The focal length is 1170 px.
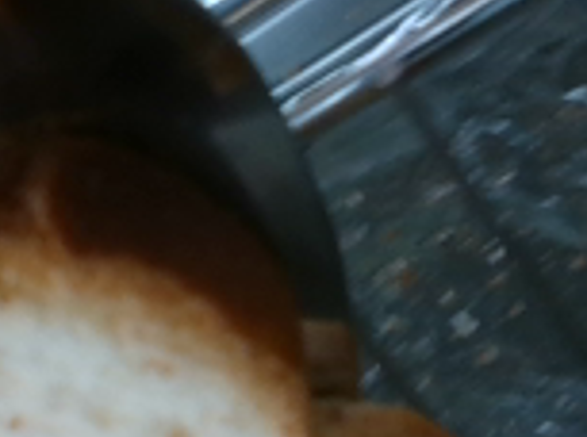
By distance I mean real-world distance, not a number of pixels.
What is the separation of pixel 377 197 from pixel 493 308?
0.091 feet

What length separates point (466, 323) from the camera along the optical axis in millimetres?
192

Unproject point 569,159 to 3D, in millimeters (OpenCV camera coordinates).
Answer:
(41, -9, 179)

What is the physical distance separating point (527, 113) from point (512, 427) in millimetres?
56

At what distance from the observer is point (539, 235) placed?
0.185m

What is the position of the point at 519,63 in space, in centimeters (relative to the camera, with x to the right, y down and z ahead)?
(3.2, -2.2, 17.0)

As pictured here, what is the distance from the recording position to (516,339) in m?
0.193

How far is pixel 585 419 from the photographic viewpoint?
0.650 ft

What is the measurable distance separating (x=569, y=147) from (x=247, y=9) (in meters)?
0.052

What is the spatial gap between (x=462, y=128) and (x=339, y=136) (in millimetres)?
18

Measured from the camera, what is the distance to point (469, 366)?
0.196 m

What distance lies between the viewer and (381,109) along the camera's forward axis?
174mm

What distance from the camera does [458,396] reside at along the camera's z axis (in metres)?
0.198

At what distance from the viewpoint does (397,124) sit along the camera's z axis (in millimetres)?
175

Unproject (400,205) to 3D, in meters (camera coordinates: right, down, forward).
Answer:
(0.016, -0.002, 0.182)

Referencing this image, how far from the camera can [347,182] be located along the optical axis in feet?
0.589

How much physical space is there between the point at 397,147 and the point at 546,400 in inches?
2.06

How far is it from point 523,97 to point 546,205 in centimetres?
1.9
